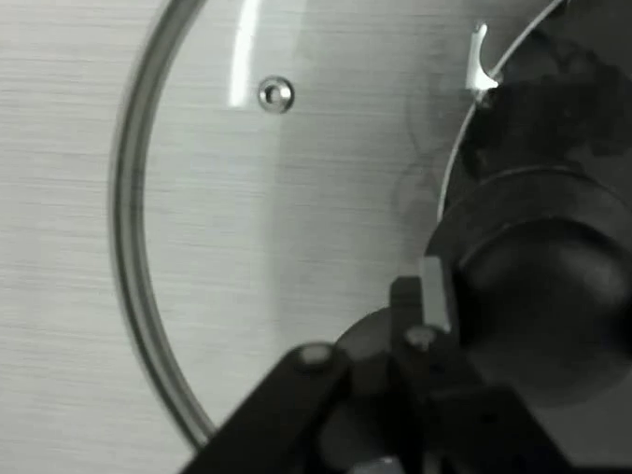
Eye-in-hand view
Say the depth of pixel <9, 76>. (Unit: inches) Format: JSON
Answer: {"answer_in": 16.5}
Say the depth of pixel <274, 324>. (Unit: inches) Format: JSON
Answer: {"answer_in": 16.8}
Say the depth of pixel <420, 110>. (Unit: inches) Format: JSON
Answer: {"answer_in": 14.1}
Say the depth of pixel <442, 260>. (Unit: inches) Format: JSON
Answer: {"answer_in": 6.3}
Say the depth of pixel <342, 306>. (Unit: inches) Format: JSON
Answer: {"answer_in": 16.2}
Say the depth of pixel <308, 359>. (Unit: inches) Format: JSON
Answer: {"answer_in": 4.6}
